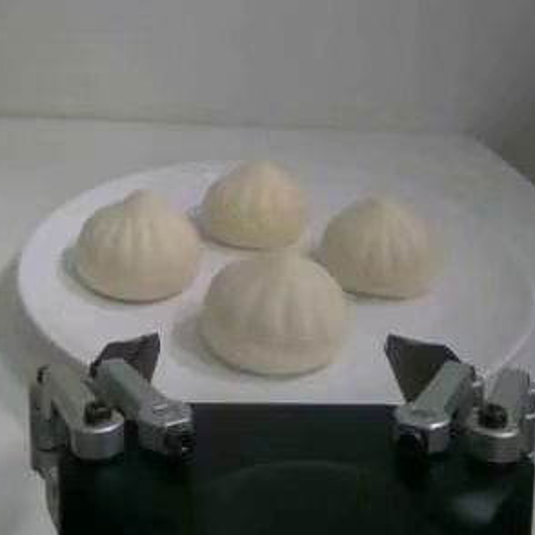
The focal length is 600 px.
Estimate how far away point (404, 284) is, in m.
0.354
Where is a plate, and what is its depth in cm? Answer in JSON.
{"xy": [477, 312], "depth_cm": 34.1}
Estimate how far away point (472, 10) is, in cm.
67.8
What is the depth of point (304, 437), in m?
0.149
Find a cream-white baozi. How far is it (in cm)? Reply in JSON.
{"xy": [137, 246], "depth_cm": 33.7}
